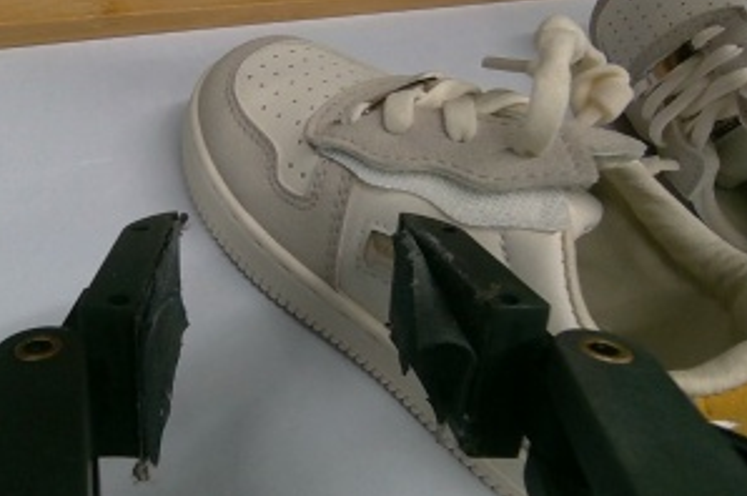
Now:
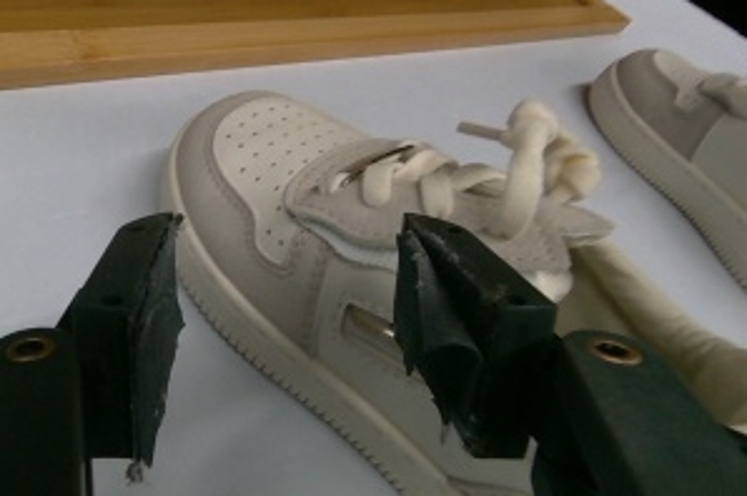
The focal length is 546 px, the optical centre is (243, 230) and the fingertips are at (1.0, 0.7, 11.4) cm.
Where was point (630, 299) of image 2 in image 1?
[662, 226]
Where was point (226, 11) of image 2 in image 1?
out of view
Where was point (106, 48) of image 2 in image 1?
[127, 4]
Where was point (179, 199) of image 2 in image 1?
[200, 139]
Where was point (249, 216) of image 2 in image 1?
[271, 151]
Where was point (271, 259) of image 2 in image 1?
[294, 191]
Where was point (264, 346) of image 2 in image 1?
[287, 282]
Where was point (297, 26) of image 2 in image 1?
out of view
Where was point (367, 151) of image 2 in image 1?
[388, 86]
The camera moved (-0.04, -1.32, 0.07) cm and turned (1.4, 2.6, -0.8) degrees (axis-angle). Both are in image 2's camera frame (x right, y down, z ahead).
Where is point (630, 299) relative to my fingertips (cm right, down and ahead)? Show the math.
Same point in image 1: (662, 226)
Lens distortion: small
Corrected for the turn = (662, 226) rotated by (-1.4, -2.6, 0.8) degrees = (624, 245)
Shift in y = 245 − 299 = -54 px
Pixels from centre = 245 − 230 = 15 px
Depth = (focal length × move down − pixels from centre × move ahead) ÷ shift = (546 × (-1.32) − 15 × 0.07) ÷ (-54) = (-720.72 − 1.05) ÷ (-54) = -721.77 ÷ (-54) = 13.4 cm
Right of the camera = (x − centre x) × depth ÷ focal length = (630 − 243) × 13.4 ÷ 546 = 9.5 cm
Down from the camera = (y − centre y) × depth ÷ focal length = (299 − 230) × 13.4 ÷ 546 = 1.7 cm
From the fingertips = (right, down, depth) − fingertips = (9.5, 1.7, 13.4) − (1.0, 0.7, 11.4) = (8.5, 1.0, 2.0) cm
If I closed now, would that point be between the fingertips? no
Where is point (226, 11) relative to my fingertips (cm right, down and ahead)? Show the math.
Same point in image 1: out of view, so can't triangulate
Estimated depth ≈ 25.6 cm
Right of the camera = (x − centre x) × depth ÷ focal length = (226 − 243) × 25.6 ÷ 546 = -0.8 cm
Down from the camera = (y − centre y) × depth ÷ focal length = (11 − 230) × 25.6 ÷ 546 = -10.3 cm
From the fingertips = (right, down, depth) − fingertips = (-0.8, -10.3, 25.6) − (1.0, 0.7, 11.4) = (-1.8, -11.0, 14.2) cm
If I closed now, would that point be between the fingertips? no
